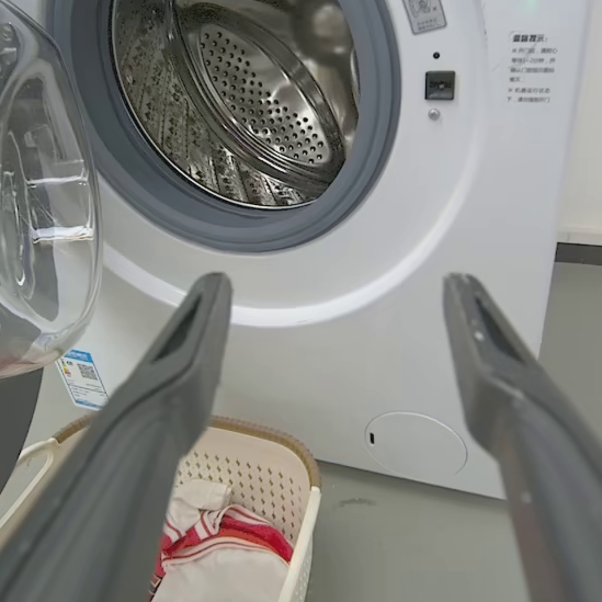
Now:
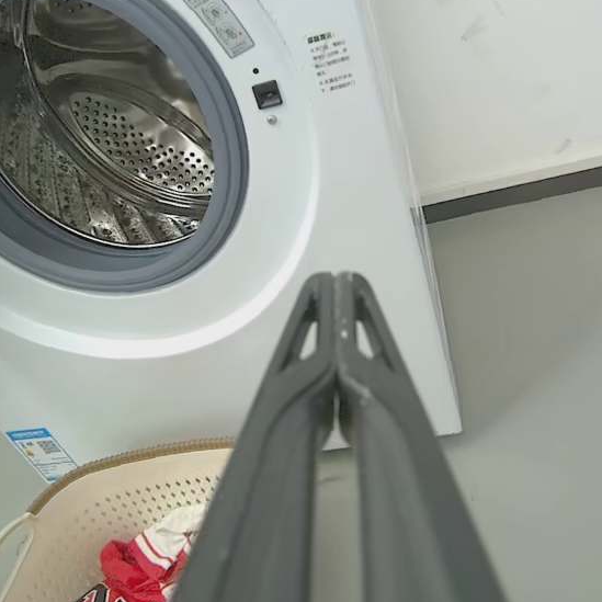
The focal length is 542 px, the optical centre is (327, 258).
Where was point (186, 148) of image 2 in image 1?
[302, 111]
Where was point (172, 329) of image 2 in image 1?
[247, 299]
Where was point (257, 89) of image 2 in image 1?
[430, 76]
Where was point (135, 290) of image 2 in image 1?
[224, 248]
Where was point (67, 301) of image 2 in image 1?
[151, 237]
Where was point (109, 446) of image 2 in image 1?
hidden
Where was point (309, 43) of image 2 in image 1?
[514, 41]
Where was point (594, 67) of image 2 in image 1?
out of view
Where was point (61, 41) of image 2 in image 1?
out of view
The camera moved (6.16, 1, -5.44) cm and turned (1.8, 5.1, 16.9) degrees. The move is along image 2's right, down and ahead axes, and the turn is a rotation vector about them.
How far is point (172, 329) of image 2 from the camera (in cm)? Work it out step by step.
Match in image 1: (247, 299)
Lens distortion: small
With the camera's turn undone = (247, 299) rotated by (-1.8, -5.1, -16.9) degrees = (216, 346)
Disparity in x = 216 - 172 = 44 px
Pixels from centre = 216 - 327 = -111 px
Depth = (focal length × move right - pixels from centre × move ahead) / disparity = (542 × 6.16 - (-111) × (-5.44)) / 44 = (3338.72 - 603.84) / 44 = 2734.88 / 44 = 62.2 cm
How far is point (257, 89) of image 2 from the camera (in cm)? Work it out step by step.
Match in image 1: (430, 76)
Lens distortion: small
With the camera's turn undone = (430, 76) rotated by (-1.8, -5.1, -16.9) degrees = (327, 81)
Disparity in x = 327 - 257 = 70 px
Pixels from centre = 327 - 327 = 0 px
Depth = (focal length × move right - pixels from centre × move ahead) / disparity = (542 × 6.16 - 0 × (-5.44)) / 70 = (3338.72 - 0) / 70 = 3338.72 / 70 = 47.7 cm
